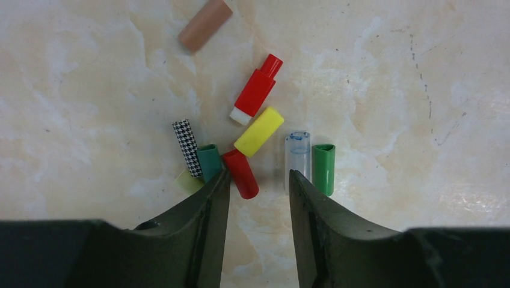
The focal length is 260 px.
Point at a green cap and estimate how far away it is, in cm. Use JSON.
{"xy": [323, 151], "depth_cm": 15.0}
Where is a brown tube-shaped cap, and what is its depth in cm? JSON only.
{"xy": [215, 13], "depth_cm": 13.0}
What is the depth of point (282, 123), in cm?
15.5
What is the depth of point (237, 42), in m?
0.14
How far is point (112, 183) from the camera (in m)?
0.17
